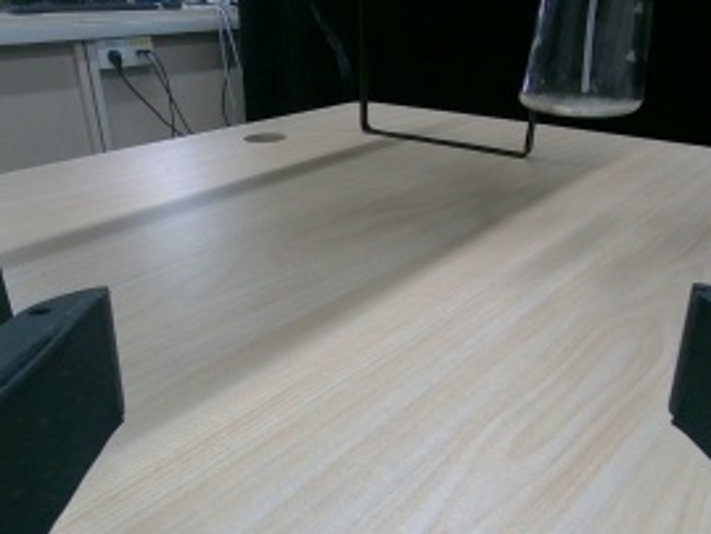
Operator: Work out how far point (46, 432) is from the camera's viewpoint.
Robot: Somewhere near 67 mm.
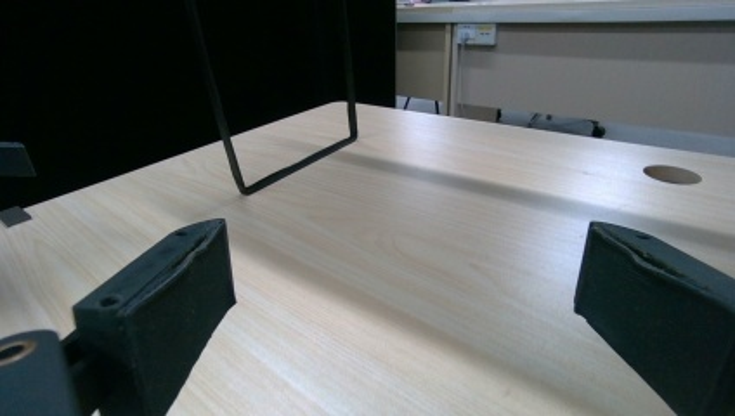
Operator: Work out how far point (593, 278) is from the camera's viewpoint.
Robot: Somewhere near 85 mm.
